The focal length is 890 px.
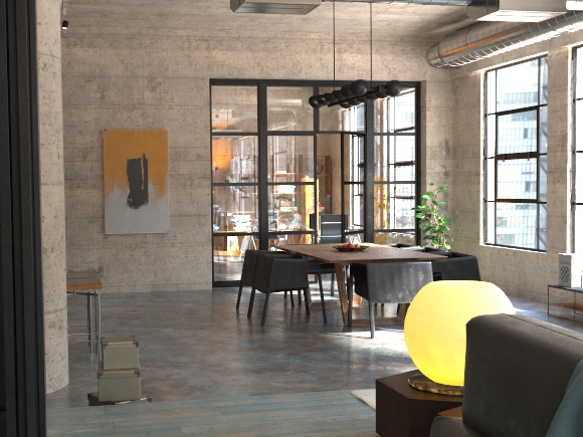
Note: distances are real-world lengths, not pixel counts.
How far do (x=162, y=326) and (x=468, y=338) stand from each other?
732 centimetres

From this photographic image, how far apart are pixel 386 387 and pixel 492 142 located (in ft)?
32.1

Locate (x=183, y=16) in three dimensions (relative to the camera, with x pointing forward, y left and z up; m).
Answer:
(11.91, 1.45, 2.70)

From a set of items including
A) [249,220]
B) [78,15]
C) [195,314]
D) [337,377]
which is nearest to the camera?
[337,377]

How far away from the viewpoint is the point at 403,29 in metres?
13.3

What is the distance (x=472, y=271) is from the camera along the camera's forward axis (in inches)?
383

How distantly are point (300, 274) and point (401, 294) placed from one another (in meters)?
1.28

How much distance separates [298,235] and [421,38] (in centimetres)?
357

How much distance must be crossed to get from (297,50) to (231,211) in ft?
8.49

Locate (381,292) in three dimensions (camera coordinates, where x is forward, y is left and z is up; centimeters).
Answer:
(892, -89, -74)

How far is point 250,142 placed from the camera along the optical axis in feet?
44.1

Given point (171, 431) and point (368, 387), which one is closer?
point (171, 431)

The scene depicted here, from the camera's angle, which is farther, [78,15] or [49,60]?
[78,15]

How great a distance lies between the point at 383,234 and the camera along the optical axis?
1406 cm

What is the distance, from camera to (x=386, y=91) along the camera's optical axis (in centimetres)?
963

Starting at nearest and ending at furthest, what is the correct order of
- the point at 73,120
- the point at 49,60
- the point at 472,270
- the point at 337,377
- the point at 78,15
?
the point at 49,60
the point at 337,377
the point at 472,270
the point at 78,15
the point at 73,120

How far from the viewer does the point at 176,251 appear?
1297cm

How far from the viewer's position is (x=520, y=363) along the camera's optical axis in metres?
2.25

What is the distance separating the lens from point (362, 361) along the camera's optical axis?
303 inches

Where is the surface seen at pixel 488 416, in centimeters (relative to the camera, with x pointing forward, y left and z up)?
(240, -52, -53)

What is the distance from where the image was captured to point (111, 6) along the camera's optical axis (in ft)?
36.6

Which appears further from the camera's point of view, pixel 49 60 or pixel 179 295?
pixel 179 295

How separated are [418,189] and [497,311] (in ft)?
35.2
